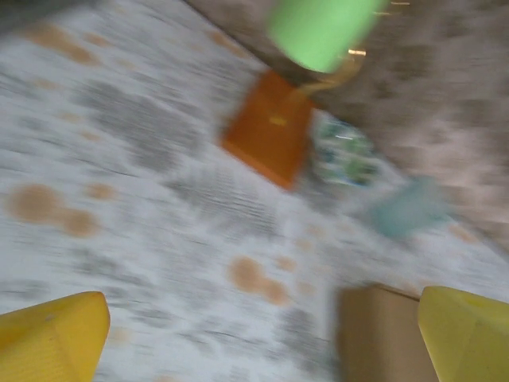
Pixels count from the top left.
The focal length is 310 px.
how far is the box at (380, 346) away from the gripper tips
Answer: Approximately 290 mm.
